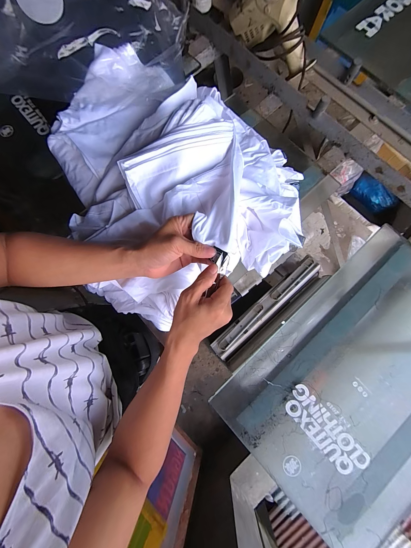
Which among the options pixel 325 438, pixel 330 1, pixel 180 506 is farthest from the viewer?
pixel 330 1

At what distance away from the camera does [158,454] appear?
311 millimetres

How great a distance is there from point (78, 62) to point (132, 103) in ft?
0.425

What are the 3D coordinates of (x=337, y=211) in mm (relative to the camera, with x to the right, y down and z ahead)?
(741, -352, 1187)

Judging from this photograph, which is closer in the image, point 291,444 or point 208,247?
point 208,247

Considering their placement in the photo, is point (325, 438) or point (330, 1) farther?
point (330, 1)

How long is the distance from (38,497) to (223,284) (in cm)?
28.5

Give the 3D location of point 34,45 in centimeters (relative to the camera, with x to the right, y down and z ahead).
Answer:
(-37.2, -49.5, 46.1)

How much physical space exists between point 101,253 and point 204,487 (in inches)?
51.75

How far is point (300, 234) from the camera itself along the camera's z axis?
0.485 meters

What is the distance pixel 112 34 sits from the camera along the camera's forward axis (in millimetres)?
469

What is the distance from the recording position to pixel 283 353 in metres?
0.471

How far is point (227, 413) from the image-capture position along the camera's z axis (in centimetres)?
45.5

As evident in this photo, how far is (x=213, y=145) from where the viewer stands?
407mm

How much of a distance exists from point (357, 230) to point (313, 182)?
2.588 ft

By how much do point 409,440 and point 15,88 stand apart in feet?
3.733

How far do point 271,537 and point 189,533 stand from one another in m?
1.224

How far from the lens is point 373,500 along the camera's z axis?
0.412 m

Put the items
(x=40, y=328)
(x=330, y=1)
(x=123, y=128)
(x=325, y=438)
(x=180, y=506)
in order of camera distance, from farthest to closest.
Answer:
(x=330, y=1) → (x=180, y=506) → (x=123, y=128) → (x=325, y=438) → (x=40, y=328)

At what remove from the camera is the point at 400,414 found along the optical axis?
0.444 m

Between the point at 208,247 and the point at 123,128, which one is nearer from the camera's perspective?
the point at 208,247

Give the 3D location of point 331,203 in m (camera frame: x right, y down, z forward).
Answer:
(0.705, -0.396, 1.188)

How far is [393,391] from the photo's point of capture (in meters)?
0.453
